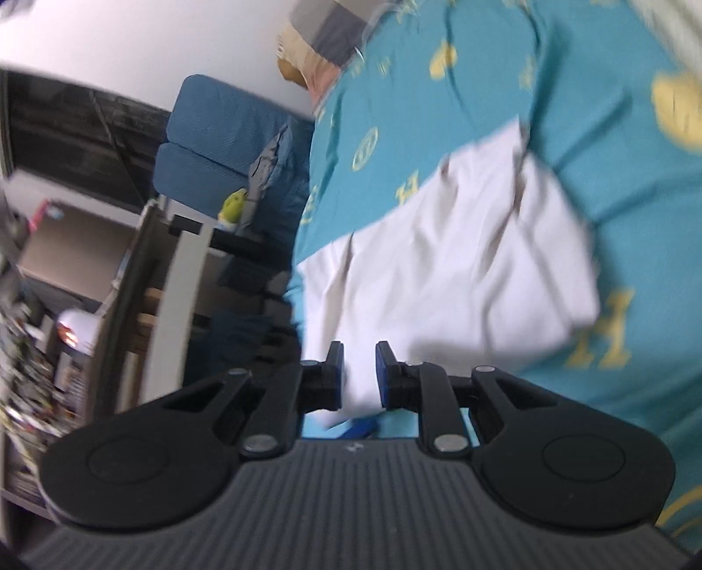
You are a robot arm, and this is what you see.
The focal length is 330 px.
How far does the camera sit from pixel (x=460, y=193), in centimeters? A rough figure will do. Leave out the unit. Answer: 25
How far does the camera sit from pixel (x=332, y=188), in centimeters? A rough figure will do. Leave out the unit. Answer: 59
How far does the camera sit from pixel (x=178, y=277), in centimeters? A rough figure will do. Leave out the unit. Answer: 76
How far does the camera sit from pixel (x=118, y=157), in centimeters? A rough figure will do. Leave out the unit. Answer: 143
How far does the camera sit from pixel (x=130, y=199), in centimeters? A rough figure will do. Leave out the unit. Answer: 172
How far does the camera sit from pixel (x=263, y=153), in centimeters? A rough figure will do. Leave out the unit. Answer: 118
